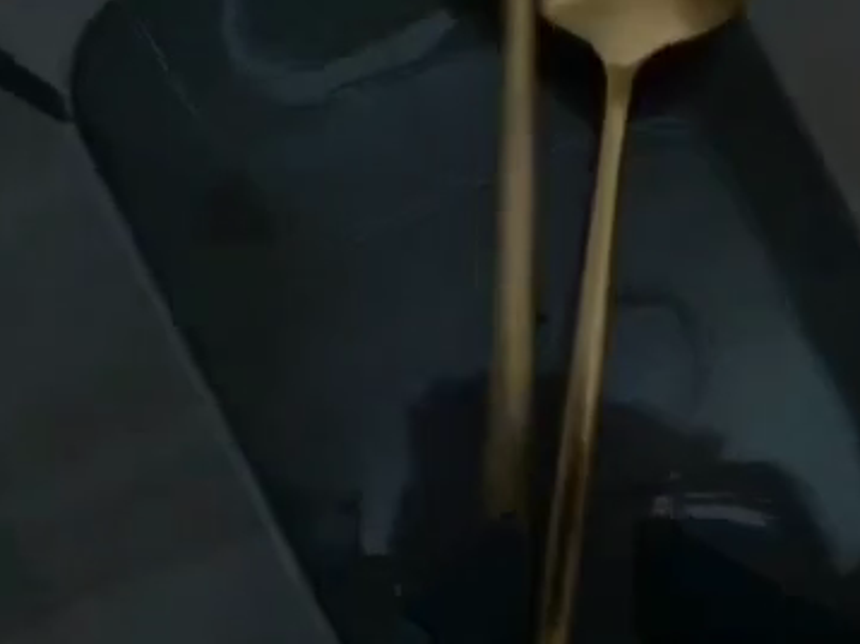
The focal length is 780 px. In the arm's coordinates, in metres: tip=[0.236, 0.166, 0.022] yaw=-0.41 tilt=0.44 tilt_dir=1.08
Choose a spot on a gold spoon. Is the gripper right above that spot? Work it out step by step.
Gold spoon: pixel (630, 18)
Going straight down, the gripper lands at: (575, 544)
Gap right in the picture ≈ 0.010 m
Gap up in the picture ≈ 0.090 m
Picture right, in the arm's axes = (cos(yaw), sin(yaw)) = (cos(-0.41), sin(-0.41)) = (0.917, -0.399)
Picture up, in the arm's axes = (-sin(yaw), cos(yaw)) = (0.399, 0.917)
Move = gap right × picture right + gap up × picture up = 0.010 × (0.917, -0.399) + 0.090 × (0.399, 0.917) = (0.045, 0.079) m
Goal = tip + move = (0.236, 0.166) + (0.045, 0.079) = (0.281, 0.245) m
Distance to move = √(0.045² + 0.079²) = 0.091 m
Lined up (within 0.02 m)? 0.091 ≥ 0.02, so no
